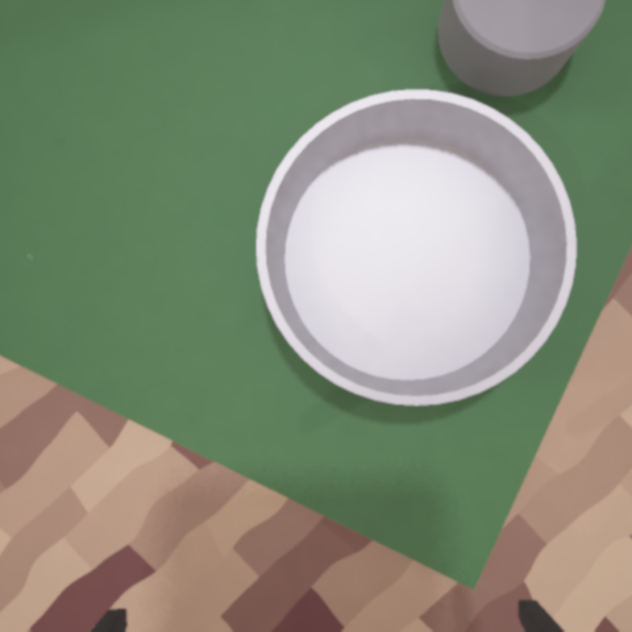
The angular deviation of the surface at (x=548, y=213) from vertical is 5 degrees.
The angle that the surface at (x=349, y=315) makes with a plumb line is 90 degrees.
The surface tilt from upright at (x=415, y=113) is 5 degrees.
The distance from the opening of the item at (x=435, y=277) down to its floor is 2.0 centimetres.
